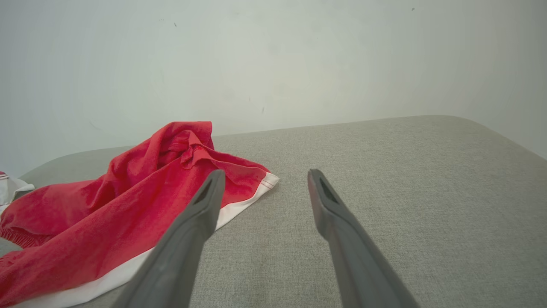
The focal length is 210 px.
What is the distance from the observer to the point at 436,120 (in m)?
0.39

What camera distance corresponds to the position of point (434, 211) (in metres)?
0.21

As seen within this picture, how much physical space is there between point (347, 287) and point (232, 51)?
55.6 cm

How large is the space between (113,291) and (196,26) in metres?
0.53

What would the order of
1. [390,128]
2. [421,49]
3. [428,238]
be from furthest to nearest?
[421,49]
[390,128]
[428,238]

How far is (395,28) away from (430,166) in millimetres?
369

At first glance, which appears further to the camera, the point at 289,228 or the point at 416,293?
the point at 289,228

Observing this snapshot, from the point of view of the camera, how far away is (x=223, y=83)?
55.9 cm

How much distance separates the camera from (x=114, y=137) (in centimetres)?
66.8

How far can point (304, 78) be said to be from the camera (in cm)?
53.7

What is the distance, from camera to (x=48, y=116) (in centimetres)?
65.3

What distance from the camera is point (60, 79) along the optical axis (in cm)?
58.8

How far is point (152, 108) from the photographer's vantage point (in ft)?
2.00

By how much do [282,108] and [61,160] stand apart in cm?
55.6

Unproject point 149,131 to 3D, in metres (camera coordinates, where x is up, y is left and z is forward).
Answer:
(0.066, 0.383, 0.647)

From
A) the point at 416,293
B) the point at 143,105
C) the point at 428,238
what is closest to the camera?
the point at 416,293

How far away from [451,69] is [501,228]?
472 millimetres

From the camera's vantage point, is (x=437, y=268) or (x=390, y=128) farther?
(x=390, y=128)

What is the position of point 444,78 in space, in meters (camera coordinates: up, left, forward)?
(0.183, -0.423, 0.504)

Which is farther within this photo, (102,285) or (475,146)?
(475,146)

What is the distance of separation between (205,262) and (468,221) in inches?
9.82

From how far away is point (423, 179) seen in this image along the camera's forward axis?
9.64 inches

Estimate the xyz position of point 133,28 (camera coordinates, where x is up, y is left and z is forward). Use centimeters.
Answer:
(31.2, 34.8, 51.0)
